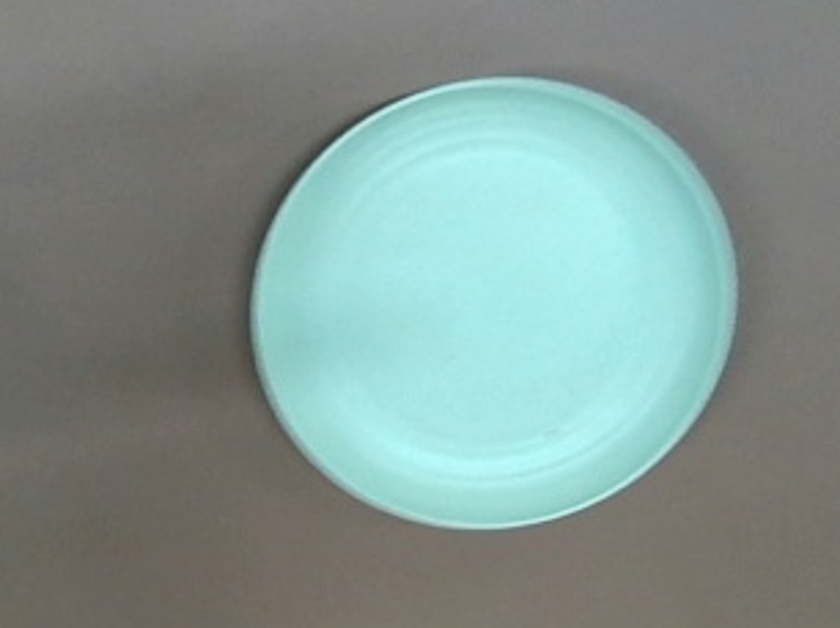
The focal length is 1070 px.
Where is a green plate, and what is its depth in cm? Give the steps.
Pixel: (492, 292)
Edge pixels: (253, 303), (734, 303)
Apparent size = 734 - 253 = 481 px
Actual size ~ 22.5 cm
Distance from the camera = focal length * actual size / apparent size = 1070 * 22.5 / 481 = 50.1 cm
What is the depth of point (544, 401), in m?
0.533
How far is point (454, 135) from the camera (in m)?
0.484
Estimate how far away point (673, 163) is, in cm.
48.4
